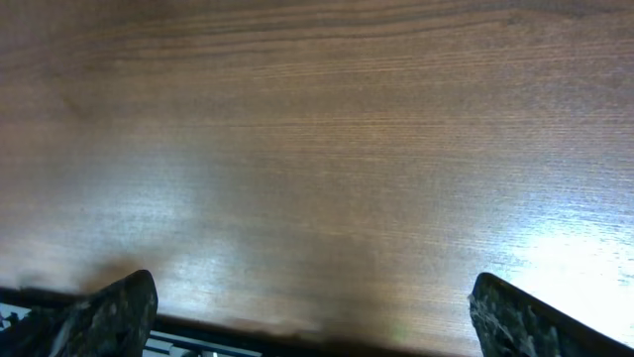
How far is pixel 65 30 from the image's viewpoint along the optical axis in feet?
1.196

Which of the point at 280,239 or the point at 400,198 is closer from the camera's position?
the point at 400,198

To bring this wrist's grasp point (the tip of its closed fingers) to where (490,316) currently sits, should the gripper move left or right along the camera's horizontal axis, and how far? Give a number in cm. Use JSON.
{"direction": "right", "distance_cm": 4.8}

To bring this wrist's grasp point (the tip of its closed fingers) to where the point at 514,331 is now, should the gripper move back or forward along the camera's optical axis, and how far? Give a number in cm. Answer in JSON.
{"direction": "back", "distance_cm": 1.8}

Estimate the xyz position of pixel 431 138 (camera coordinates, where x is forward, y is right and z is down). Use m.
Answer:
(0.274, 0.100, -0.033)

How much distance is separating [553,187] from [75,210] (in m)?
0.545

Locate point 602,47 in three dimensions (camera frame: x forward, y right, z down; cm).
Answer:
(22.5, 20.4, -9.2)

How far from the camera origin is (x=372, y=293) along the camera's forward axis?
32.6cm

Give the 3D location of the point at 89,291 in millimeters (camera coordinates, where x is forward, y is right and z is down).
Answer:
(463, -327, 166)

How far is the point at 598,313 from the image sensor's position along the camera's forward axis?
26.7cm

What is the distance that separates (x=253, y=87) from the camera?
1.023 feet

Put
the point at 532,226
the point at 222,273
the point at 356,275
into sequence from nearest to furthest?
the point at 532,226, the point at 356,275, the point at 222,273

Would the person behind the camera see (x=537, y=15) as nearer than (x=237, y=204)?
Yes

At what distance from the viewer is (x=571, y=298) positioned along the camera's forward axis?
0.271 meters

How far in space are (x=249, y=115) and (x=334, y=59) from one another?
100 millimetres

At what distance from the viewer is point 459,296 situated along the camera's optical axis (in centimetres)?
29.9

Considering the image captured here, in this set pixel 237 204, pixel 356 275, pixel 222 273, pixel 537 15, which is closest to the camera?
pixel 537 15

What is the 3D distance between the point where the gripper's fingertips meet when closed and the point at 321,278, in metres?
0.255

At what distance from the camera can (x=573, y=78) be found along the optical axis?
9.23 inches

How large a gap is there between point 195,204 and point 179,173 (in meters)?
0.040

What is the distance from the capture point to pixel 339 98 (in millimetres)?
289

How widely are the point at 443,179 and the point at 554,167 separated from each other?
83 mm

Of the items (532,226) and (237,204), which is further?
(237,204)

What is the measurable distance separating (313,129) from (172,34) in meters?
0.175

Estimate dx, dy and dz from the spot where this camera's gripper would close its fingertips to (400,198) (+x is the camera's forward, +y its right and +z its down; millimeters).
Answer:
(199, 79, -15)

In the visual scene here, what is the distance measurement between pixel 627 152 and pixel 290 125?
0.266 meters

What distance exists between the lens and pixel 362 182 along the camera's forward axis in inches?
11.88
